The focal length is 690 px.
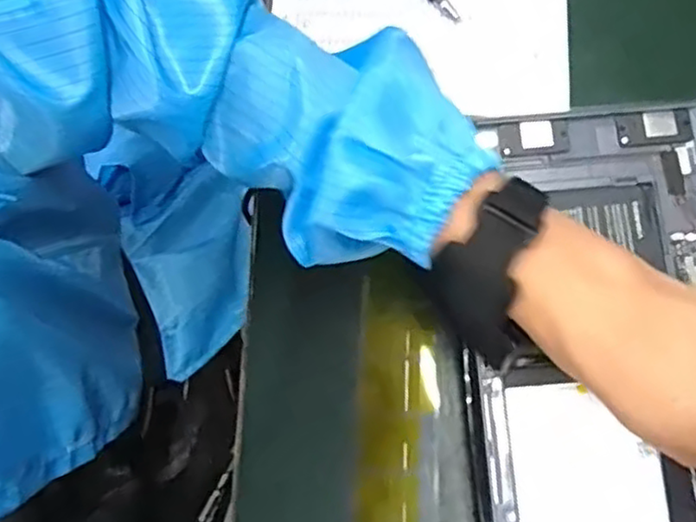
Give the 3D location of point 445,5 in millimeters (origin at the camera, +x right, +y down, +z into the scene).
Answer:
(69, -181, 465)

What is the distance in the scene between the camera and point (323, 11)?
0.483 metres

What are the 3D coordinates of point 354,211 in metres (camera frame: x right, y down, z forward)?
(0.003, -0.020, 0.269)

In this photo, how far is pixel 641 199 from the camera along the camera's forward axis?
352 millimetres

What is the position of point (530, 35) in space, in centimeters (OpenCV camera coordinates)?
(12.7, -15.8, 45.7)

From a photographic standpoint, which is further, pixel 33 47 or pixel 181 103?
pixel 181 103

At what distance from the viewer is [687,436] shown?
261 millimetres

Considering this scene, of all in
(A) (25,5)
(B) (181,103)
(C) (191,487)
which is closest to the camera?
(A) (25,5)

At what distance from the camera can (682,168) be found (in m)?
0.351

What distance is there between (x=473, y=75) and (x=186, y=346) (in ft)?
0.919

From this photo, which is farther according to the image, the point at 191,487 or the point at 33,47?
the point at 191,487

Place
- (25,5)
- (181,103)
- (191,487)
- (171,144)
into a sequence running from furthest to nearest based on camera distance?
(191,487)
(171,144)
(181,103)
(25,5)

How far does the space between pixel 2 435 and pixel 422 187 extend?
0.192 metres

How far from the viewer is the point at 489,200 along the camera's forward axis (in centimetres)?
26.8

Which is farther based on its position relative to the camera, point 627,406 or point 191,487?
point 191,487

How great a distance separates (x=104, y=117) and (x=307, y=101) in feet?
0.258

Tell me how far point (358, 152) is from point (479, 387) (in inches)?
5.73

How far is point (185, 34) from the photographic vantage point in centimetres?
27.6

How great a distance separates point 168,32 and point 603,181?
22.9 cm

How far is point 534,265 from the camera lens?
0.259 m

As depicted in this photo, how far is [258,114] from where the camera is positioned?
0.927 ft

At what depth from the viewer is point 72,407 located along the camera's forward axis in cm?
34.7

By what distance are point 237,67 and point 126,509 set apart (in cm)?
30.2
